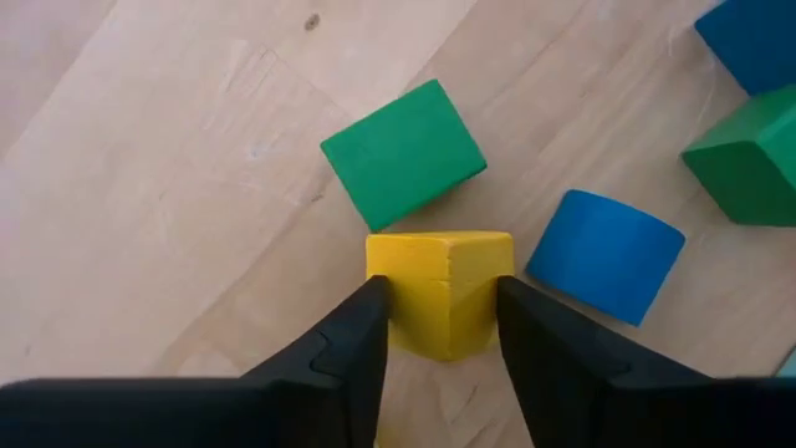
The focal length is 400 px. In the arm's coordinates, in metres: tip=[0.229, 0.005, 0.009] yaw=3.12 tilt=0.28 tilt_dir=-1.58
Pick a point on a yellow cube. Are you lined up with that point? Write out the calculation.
Yellow cube: pixel (443, 266)
Going straight down, the gripper lands at: (438, 298)
Gap right in the picture ≈ 0.000 m
Gap up in the picture ≈ 0.012 m
Picture right, in the arm's axes = (cos(yaw), sin(yaw)) = (cos(3.12), sin(3.12)) = (-1.000, 0.022)
Picture up, in the arm's axes = (-sin(yaw), cos(yaw)) = (-0.022, -1.000)
Move = gap right × picture right + gap up × picture up = 0.000 × (-1.000, 0.022) + 0.012 × (-0.022, -1.000) = (0.000, -0.012) m
Goal = tip + move = (0.229, 0.005) + (0.000, -0.012) = (0.229, -0.007) m
Length of the move = √(0.000² + (-0.012)²) = 0.012 m
Lined up (within 0.02 m)? 0.012 < 0.02, so yes
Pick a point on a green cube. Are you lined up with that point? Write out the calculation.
Green cube: pixel (404, 154)
Going straight down, the gripper lands at: (438, 298)
Gap right in the picture ≈ -0.009 m
Gap up in the picture ≈ 0.039 m
Picture right, in the arm's axes = (cos(yaw), sin(yaw)) = (cos(3.12), sin(3.12)) = (-1.000, 0.022)
Picture up, in the arm's axes = (-sin(yaw), cos(yaw)) = (-0.022, -1.000)
Move = gap right × picture right + gap up × picture up = -0.009 × (-1.000, 0.022) + 0.039 × (-0.022, -1.000) = (0.008, -0.039) m
Goal = tip + move = (0.229, 0.005) + (0.008, -0.039) = (0.237, -0.034) m
Length of the move = √(0.008² + (-0.039)²) = 0.040 m
Lined up (within 0.02 m)? 0.040 ≥ 0.02, so no
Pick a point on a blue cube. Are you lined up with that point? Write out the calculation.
Blue cube: pixel (748, 29)
Going straight down, the gripper lands at: (438, 298)
Gap right in the picture ≈ 0.086 m
Gap up in the picture ≈ 0.073 m
Picture right, in the arm's axes = (cos(yaw), sin(yaw)) = (cos(3.12), sin(3.12)) = (-1.000, 0.022)
Picture up, in the arm's axes = (-sin(yaw), cos(yaw)) = (-0.022, -1.000)
Move = gap right × picture right + gap up × picture up = 0.086 × (-1.000, 0.022) + 0.073 × (-0.022, -1.000) = (-0.088, -0.071) m
Goal = tip + move = (0.229, 0.005) + (-0.088, -0.071) = (0.141, -0.066) m
Length of the move = √((-0.088)² + (-0.071)²) = 0.113 m
Lined up (within 0.02 m)? 0.113 ≥ 0.02, so no
